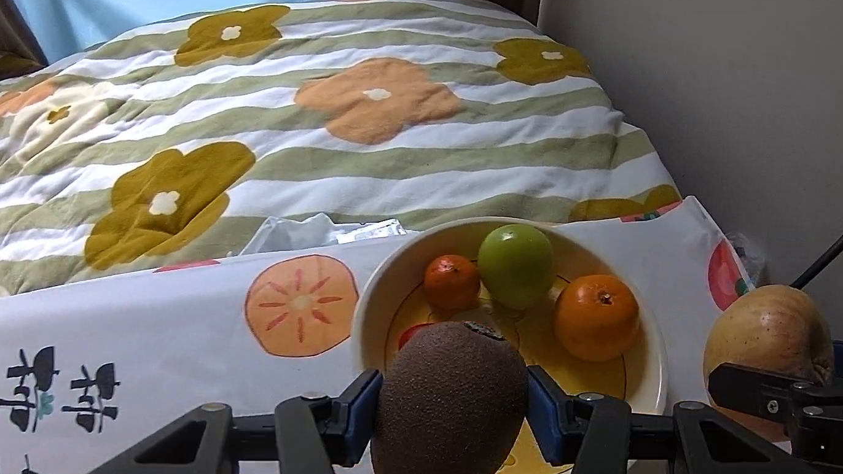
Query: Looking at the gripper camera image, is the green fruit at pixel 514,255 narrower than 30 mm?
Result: No.
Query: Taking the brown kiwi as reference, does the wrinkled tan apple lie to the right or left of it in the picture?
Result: right
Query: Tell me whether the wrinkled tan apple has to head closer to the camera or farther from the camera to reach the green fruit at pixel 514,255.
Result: farther
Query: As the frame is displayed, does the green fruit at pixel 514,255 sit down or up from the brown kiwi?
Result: up
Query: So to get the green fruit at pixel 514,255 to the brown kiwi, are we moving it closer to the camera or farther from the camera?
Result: closer
